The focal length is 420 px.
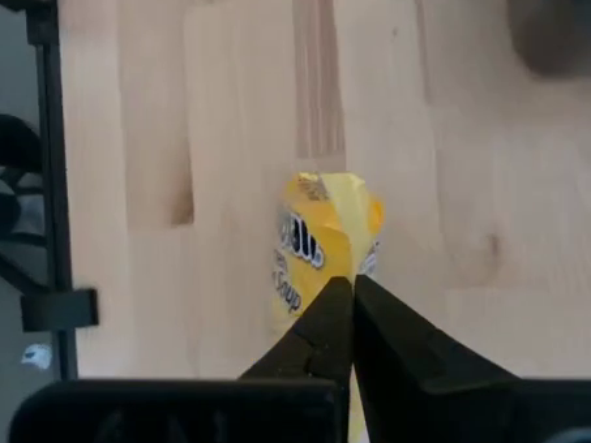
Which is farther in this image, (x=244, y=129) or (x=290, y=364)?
(x=244, y=129)

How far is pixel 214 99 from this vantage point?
0.253 m

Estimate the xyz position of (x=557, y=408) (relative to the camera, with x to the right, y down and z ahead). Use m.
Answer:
(0.022, 0.015, 0.034)

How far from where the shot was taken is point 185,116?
0.847 feet

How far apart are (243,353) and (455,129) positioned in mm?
171

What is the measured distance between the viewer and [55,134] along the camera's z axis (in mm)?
286

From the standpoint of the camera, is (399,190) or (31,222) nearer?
(399,190)

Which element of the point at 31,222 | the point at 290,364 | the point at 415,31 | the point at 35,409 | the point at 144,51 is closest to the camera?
the point at 35,409

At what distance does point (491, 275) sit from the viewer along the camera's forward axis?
0.209 meters

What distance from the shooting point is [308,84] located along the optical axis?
236 millimetres

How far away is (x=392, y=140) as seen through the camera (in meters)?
0.223

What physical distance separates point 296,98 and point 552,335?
18.1 centimetres

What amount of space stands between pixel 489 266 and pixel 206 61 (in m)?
0.198

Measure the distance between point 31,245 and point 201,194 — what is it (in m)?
0.151

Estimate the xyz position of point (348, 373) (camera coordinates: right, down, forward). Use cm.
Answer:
(0.8, 2.2, 6.2)

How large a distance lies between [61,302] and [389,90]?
24.3 cm

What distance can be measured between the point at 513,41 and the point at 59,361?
33.4 centimetres

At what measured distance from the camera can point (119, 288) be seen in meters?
0.271

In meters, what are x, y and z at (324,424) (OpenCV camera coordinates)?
(0.002, 0.017, 0.035)

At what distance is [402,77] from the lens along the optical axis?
22.2 centimetres

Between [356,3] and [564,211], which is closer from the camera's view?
[564,211]

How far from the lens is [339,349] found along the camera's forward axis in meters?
0.066

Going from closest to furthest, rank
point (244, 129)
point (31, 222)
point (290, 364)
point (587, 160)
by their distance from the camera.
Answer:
point (290, 364)
point (587, 160)
point (244, 129)
point (31, 222)
